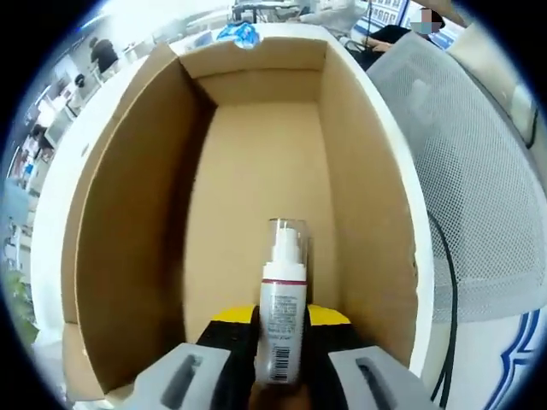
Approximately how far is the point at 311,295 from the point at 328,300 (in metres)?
0.014

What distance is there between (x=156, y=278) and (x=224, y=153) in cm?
12.8

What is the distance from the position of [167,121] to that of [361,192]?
16.7 centimetres

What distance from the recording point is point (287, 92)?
0.170m

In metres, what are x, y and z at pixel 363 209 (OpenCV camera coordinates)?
(0.045, -0.007, 0.093)

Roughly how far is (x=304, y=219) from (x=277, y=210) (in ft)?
0.075

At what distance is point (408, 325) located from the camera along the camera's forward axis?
46 millimetres

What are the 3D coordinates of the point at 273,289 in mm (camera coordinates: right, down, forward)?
(-5, 39, 100)

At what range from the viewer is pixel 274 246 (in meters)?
0.114

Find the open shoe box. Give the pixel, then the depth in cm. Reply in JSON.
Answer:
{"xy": [129, 213], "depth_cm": 8.9}

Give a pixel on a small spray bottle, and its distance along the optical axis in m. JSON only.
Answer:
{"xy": [280, 329], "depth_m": 0.090}

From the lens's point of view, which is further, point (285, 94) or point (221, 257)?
point (285, 94)

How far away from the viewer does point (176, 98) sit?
0.121 meters

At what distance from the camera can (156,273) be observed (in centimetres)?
11.3

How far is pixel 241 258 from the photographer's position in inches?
5.21

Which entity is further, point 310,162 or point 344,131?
point 310,162

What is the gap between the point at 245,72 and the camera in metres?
0.138

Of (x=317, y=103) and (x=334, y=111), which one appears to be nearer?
(x=334, y=111)

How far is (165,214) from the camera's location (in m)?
0.130
